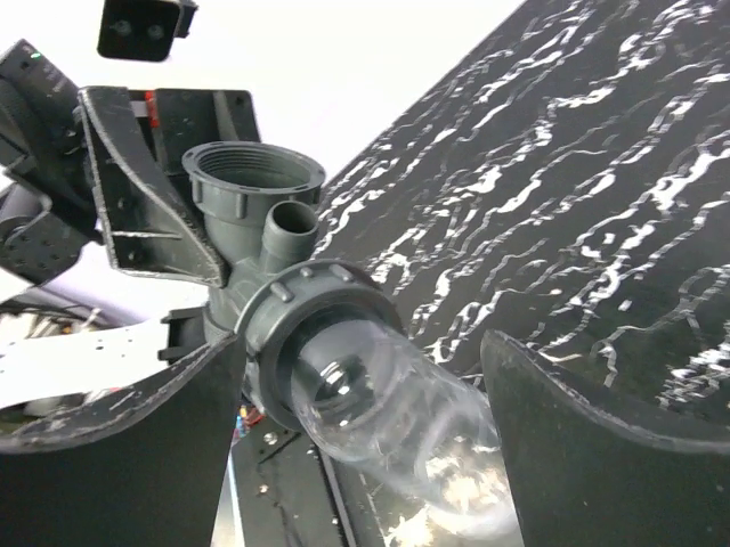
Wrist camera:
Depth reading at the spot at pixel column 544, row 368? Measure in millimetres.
Its depth is about 103 millimeters.
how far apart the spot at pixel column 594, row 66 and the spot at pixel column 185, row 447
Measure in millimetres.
Roughly 588 millimeters in a straight line.
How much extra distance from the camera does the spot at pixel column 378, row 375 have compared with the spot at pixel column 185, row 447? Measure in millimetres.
Just about 66 millimeters.
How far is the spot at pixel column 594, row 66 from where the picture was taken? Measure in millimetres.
Looks like 514 millimeters.
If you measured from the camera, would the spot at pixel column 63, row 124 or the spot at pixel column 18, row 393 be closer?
The spot at pixel column 63, row 124, I think.
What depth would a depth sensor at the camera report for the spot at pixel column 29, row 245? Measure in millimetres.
The camera is 323 millimeters from the spot at pixel column 29, row 245.
